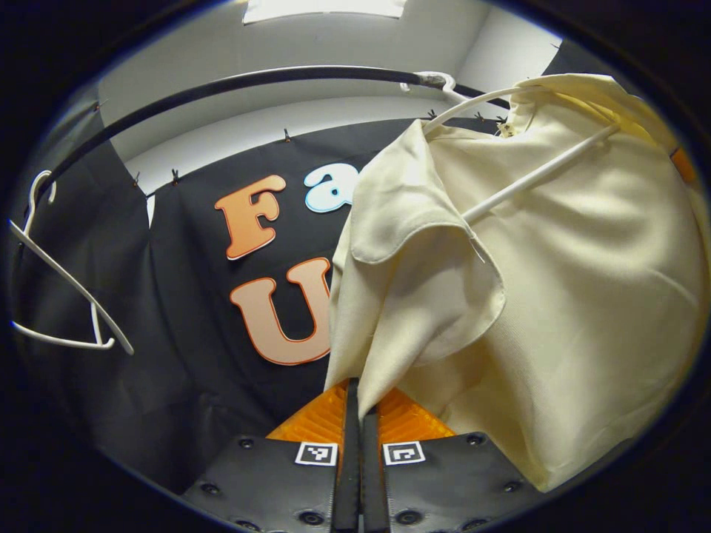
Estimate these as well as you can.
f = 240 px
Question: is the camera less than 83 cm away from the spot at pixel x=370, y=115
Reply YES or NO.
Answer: NO

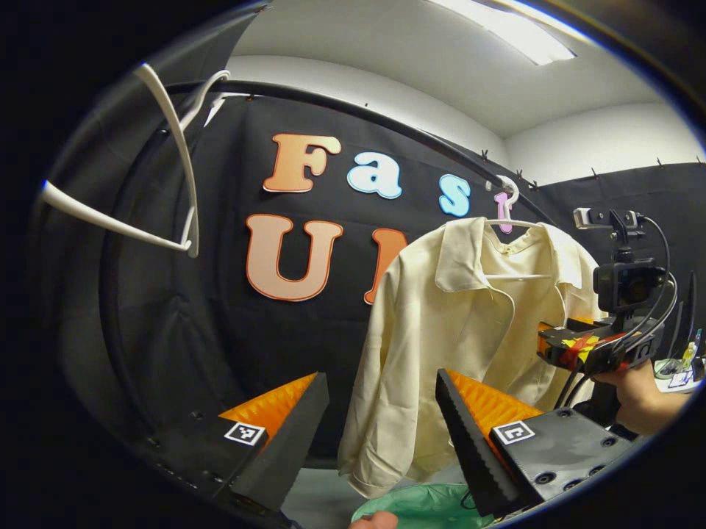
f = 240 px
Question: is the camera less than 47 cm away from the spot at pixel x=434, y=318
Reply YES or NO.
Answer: YES

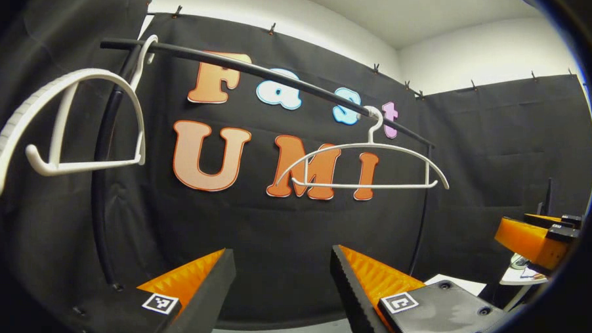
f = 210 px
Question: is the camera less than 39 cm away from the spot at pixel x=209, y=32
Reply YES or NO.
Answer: NO

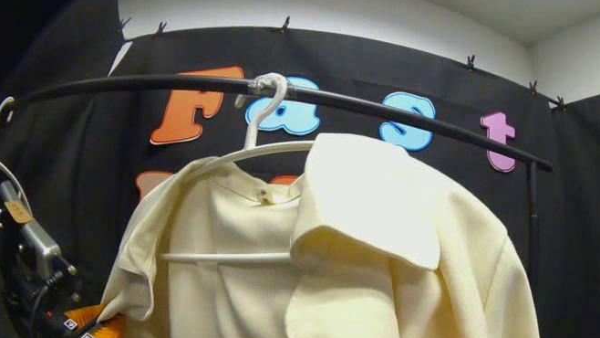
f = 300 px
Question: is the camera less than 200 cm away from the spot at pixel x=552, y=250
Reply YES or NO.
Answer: YES

